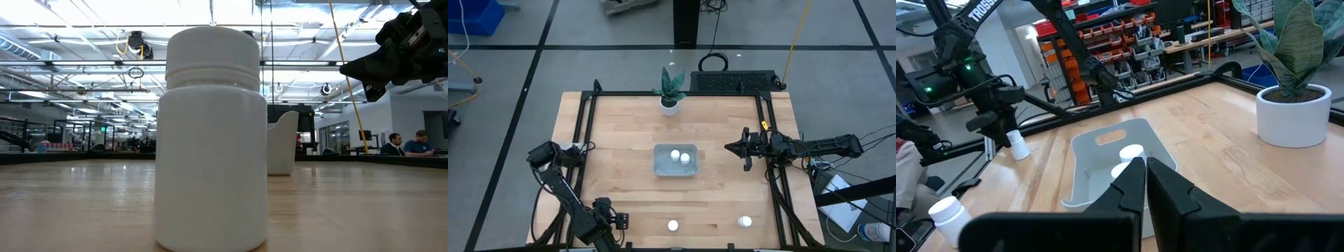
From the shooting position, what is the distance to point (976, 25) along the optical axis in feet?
1.580

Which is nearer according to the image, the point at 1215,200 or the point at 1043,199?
the point at 1215,200

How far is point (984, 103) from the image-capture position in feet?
1.648

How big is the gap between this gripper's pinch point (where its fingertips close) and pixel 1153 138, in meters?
0.259

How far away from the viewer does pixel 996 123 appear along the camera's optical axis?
501mm

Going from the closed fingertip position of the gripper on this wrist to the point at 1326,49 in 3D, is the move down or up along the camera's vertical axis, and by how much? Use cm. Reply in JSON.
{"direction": "up", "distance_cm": 12.7}

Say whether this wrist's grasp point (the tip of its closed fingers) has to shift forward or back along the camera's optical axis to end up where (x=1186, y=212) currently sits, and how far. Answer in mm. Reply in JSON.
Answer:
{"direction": "back", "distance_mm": 52}

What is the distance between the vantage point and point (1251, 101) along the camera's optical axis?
54.6cm

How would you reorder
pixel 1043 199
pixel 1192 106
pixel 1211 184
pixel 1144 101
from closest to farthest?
pixel 1211 184, pixel 1043 199, pixel 1192 106, pixel 1144 101

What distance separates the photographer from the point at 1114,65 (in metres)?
2.381

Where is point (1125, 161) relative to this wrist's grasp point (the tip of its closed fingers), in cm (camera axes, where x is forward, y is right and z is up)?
(20.4, -0.5, -3.0)

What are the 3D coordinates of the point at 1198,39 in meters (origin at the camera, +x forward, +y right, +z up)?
(2.447, 0.838, 0.958)

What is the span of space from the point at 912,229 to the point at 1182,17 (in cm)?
371.5

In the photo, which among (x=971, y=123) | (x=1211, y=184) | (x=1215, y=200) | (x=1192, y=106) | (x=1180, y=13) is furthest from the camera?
(x=1180, y=13)

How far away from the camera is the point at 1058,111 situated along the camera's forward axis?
75.0 centimetres

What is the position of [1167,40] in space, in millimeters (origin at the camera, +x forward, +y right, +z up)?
(2786, 571, 1071)

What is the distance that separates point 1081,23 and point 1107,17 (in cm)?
26.1

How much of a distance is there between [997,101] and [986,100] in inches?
0.94

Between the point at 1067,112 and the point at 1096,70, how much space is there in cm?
18.0

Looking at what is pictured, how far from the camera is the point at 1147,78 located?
8.020 ft

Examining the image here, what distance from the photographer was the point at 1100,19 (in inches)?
85.59

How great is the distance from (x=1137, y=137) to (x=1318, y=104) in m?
0.273

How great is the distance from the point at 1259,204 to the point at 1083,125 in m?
0.529

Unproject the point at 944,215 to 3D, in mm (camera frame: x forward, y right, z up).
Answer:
(327, -259, -130)

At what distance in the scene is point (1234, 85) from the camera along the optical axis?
658mm

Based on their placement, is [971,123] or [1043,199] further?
[971,123]

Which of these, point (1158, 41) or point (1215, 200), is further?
point (1158, 41)
